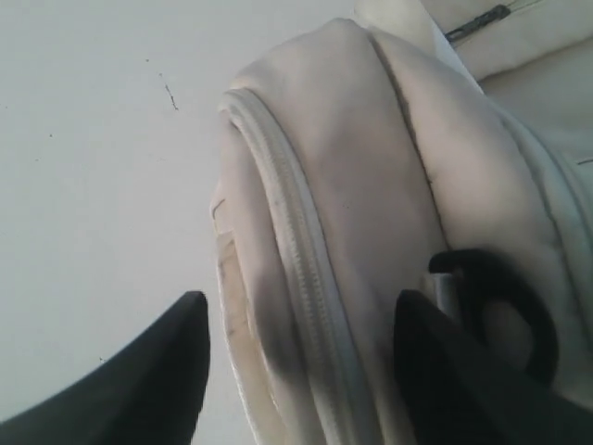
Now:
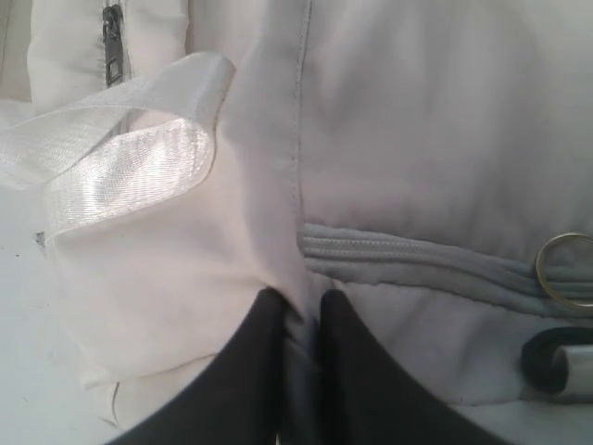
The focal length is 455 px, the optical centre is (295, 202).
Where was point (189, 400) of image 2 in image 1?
on the gripper
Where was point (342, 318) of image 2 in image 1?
on the gripper
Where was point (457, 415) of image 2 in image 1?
on the gripper
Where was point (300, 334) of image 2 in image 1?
moved
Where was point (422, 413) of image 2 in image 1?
on the gripper
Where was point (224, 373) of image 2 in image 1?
on the gripper
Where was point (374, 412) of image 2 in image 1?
on the gripper
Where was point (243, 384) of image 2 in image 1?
on the gripper
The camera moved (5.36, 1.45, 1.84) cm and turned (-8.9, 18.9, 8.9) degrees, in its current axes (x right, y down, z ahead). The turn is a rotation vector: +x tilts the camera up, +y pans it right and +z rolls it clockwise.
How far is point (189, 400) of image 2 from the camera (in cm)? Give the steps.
In image 1: it moves with the camera, so can't triangulate
Depth ≈ 7.0 cm
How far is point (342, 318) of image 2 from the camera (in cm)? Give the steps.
In image 1: it moves with the camera, so can't triangulate
Depth ≈ 9.9 cm
